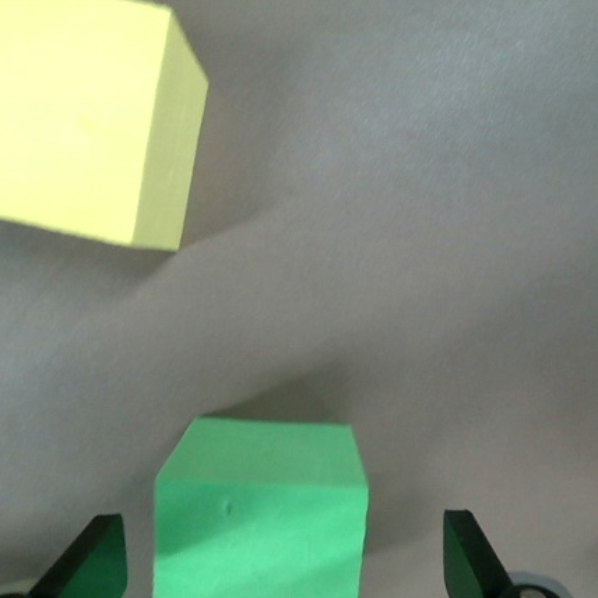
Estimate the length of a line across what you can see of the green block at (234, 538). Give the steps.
Actual size ≈ 6.0 cm
Edge pixels: (155, 537), (362, 542)
Size in the image = √((362 - 155)² + (542 - 537)²) = 207 px
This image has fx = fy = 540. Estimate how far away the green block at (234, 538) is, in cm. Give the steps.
Distance from the camera = focal length × actual size / size in the image = 540 × 6.0 / 207 = 15.7 cm
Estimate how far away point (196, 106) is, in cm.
18.5
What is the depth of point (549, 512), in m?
0.224
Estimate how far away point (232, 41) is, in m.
0.196
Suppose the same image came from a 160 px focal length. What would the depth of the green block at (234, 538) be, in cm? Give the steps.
Distance from the camera = focal length × actual size / size in the image = 160 × 6.0 / 207 = 4.6 cm
